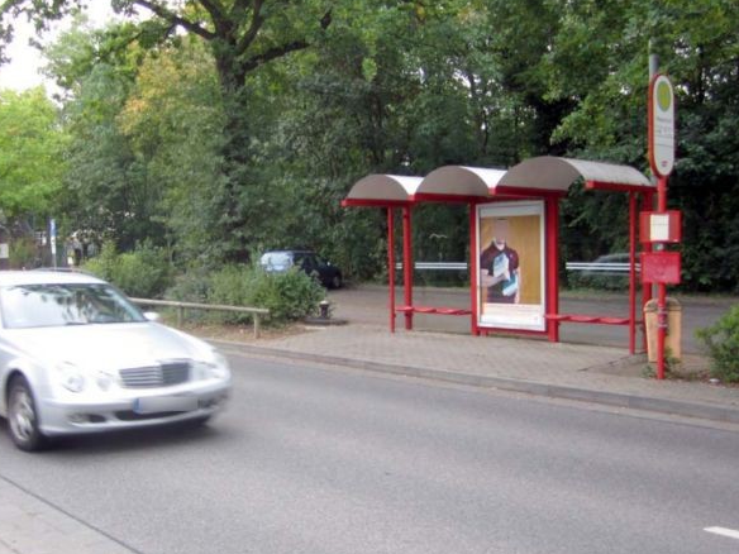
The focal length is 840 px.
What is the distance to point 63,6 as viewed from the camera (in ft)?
62.1

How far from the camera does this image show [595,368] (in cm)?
1172

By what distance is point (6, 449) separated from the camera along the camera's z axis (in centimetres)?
737

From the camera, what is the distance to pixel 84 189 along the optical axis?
136 ft

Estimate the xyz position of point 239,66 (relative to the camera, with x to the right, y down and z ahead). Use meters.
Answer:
(-3.07, -4.98, 19.74)

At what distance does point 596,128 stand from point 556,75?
1.47 m

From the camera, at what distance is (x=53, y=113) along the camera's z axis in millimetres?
35648

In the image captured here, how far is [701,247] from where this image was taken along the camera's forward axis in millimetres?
24943

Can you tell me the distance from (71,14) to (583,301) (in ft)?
51.2

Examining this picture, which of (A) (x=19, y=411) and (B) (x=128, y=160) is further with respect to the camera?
(B) (x=128, y=160)

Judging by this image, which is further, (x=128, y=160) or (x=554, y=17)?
(x=128, y=160)

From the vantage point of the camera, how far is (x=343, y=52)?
2644cm

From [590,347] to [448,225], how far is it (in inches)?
695

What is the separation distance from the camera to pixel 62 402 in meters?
6.88

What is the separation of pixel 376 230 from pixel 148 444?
2461 centimetres

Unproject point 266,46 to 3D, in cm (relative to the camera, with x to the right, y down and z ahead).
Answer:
(-260, -580, 2103)

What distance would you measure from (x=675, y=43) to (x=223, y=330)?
9.78 meters

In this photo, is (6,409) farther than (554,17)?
No

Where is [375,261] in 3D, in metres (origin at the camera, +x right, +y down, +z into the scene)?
(0.21, -0.61, 32.29)

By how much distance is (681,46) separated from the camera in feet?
49.1

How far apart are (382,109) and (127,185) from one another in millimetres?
16815

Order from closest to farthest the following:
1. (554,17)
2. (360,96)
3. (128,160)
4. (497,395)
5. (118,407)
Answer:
(118,407) → (497,395) → (554,17) → (360,96) → (128,160)

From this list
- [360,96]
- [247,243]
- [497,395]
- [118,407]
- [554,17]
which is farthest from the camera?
[360,96]
